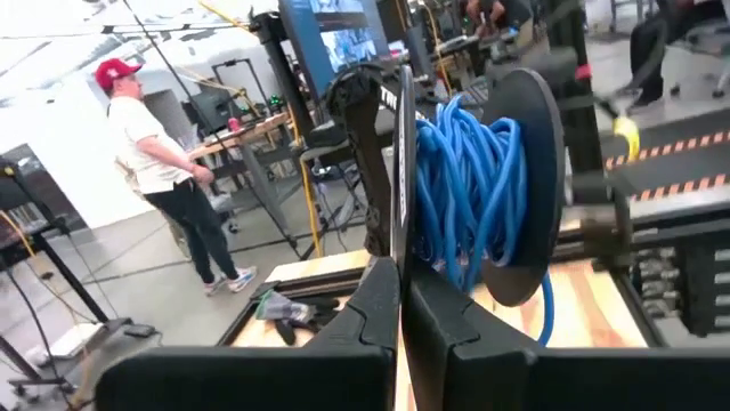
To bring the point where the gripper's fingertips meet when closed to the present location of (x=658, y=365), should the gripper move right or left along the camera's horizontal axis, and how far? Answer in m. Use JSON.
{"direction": "right", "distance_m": 0.017}

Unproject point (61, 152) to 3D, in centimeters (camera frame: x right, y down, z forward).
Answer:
(-384.6, -70.9, 457.8)

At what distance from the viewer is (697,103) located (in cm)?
264.4

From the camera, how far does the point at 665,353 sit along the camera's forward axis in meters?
0.034

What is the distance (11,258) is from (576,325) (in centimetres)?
287.8

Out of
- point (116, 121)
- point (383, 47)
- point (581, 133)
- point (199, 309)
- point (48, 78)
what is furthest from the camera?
point (48, 78)

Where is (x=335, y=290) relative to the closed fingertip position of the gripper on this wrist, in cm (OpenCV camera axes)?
(-7.9, 15.7, 69.1)

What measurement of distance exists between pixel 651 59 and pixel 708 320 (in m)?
3.084

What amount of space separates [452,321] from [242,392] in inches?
1.63

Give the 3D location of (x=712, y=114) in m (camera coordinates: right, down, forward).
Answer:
(2.271, -0.620, 2.409)

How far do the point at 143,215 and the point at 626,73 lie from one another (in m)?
6.118

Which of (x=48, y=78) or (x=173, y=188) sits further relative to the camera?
(x=48, y=78)

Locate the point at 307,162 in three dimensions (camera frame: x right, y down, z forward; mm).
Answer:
(-185, -142, 1133)

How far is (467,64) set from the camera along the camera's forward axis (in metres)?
3.343

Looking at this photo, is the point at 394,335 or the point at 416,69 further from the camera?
the point at 416,69

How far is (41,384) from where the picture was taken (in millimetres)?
2259

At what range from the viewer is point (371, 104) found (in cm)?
56.9

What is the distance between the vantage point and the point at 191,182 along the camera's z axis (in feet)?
7.921

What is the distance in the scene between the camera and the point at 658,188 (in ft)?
6.257

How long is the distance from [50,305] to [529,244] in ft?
11.508

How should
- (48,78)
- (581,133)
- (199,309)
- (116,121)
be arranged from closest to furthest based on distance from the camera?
1. (581,133)
2. (116,121)
3. (199,309)
4. (48,78)

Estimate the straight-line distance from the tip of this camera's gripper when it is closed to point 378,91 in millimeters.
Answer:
429

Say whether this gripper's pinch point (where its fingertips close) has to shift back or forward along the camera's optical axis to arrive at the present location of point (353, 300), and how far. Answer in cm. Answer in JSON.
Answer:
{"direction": "back", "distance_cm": 3.6}

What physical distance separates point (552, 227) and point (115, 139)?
103.56 inches

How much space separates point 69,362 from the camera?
2.333 metres

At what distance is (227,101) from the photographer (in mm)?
3597

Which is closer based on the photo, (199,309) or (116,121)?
(116,121)
